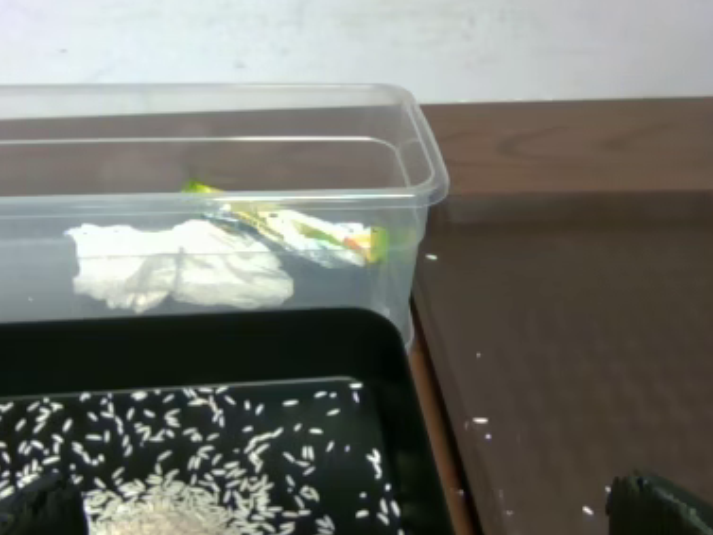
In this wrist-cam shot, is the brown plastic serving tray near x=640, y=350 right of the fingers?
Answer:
yes
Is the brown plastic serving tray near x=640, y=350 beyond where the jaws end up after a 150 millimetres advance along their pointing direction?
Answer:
yes
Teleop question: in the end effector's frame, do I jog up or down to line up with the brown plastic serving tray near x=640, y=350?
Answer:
down
